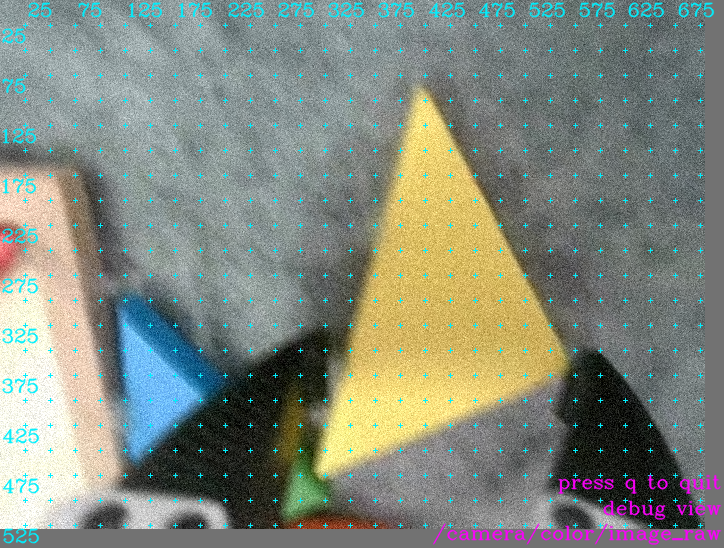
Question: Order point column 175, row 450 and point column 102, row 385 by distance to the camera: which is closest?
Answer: point column 175, row 450

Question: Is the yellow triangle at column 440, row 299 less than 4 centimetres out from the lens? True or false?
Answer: False

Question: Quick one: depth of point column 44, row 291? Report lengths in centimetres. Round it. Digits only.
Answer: 10

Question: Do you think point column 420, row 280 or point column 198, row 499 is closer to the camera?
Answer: point column 198, row 499

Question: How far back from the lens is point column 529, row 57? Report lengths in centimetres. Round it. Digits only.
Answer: 9

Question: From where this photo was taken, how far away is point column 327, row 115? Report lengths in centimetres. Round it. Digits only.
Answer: 10

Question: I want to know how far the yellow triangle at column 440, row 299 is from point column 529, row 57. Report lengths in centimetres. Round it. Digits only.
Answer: 5

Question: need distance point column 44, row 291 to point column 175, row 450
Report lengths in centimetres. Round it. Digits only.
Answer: 5

